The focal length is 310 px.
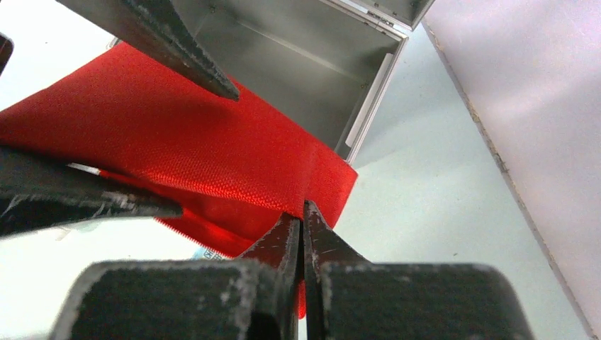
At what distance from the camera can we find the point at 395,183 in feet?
1.357

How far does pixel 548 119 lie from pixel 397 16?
219mm

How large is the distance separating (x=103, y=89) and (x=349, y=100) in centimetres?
32.8

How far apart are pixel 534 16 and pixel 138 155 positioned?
408 mm

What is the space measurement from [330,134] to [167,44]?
0.319 meters

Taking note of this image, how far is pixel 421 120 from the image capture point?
1.425 feet

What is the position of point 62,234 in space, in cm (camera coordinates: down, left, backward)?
(7.4, 28.1, -35.3)

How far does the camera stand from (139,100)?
13.8cm

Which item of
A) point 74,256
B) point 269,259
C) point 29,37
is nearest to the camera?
point 269,259

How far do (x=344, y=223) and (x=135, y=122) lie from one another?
30.8 cm

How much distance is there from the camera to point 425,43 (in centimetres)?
45.8

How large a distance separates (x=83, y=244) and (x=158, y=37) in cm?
35.6

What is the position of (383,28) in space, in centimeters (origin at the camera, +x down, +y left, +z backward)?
(-15.0, -8.4, -31.9)

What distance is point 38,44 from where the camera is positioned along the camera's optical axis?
0.385 m

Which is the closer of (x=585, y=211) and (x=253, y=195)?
(x=253, y=195)

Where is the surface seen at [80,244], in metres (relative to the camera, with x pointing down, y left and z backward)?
(0.085, 0.261, -0.353)

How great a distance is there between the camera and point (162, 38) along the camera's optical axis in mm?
97

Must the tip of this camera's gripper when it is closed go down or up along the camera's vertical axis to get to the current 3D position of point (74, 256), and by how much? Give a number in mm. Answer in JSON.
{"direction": "down", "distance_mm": 82}

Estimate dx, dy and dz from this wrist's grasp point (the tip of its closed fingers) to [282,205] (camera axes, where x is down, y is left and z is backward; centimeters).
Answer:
(-0.3, 0.8, 2.7)

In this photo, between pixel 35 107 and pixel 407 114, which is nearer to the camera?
pixel 35 107

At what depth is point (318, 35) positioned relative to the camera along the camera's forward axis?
37.7 centimetres

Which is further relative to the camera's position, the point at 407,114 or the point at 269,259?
the point at 407,114

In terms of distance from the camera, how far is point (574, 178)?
354mm

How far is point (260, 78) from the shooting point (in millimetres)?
411

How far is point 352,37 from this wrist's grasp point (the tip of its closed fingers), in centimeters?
27.3

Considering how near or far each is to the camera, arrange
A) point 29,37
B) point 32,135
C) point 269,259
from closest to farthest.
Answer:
point 269,259 → point 32,135 → point 29,37

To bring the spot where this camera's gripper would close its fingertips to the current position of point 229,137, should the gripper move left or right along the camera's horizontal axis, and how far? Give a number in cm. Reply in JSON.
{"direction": "left", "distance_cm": 3.3}
